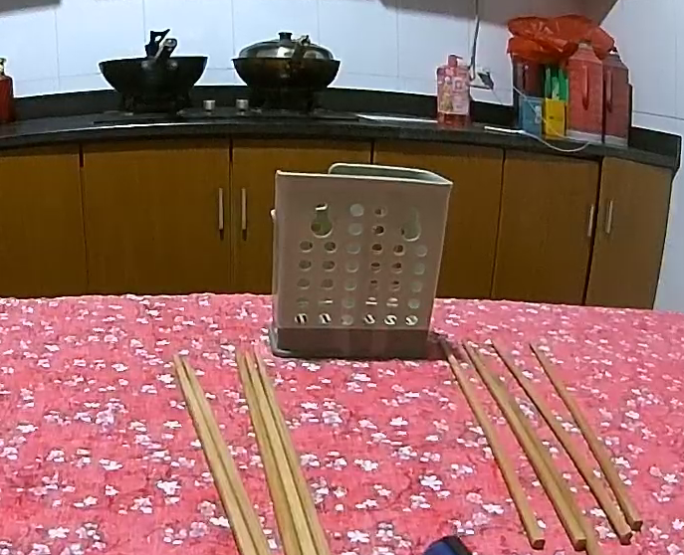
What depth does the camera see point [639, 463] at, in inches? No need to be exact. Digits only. 15
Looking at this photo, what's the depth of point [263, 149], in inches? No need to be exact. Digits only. 62
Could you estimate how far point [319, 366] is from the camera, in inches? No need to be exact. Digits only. 19
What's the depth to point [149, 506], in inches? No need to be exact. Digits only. 11
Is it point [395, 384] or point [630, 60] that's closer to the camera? point [395, 384]
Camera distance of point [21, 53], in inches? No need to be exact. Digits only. 71
